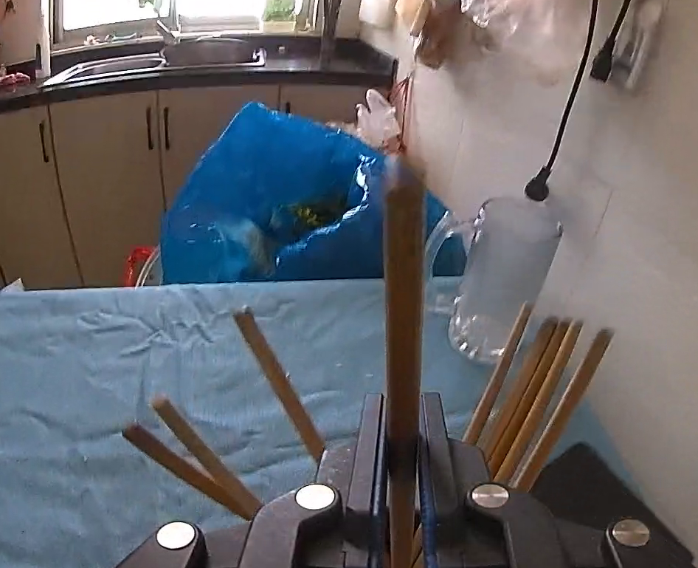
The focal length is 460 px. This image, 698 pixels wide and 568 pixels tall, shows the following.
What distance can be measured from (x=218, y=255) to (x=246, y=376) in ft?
1.057

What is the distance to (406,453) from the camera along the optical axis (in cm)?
9.8

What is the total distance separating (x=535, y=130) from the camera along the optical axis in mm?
636

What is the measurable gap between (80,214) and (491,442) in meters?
1.516

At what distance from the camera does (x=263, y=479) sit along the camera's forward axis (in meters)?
0.318

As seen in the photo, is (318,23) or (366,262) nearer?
(366,262)

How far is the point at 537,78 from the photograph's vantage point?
51.6cm

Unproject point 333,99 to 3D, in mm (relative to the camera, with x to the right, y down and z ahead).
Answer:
(-56, -557, 1296)

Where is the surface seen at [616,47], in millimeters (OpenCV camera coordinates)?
(315, -292, 426)

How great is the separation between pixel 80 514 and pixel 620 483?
440 mm

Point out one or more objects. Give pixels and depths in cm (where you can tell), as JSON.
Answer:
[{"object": "blue plastic bag", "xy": [275, 210], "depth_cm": 75.1}, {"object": "wooden chopstick", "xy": [404, 298]}]

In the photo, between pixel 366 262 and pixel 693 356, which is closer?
pixel 693 356

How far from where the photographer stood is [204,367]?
40.4cm

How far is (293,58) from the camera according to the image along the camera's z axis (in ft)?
4.593

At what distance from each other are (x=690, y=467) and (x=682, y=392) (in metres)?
0.089

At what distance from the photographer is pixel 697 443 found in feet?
1.176

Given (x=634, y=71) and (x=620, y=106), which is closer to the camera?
(x=634, y=71)

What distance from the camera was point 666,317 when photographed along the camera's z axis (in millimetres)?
412
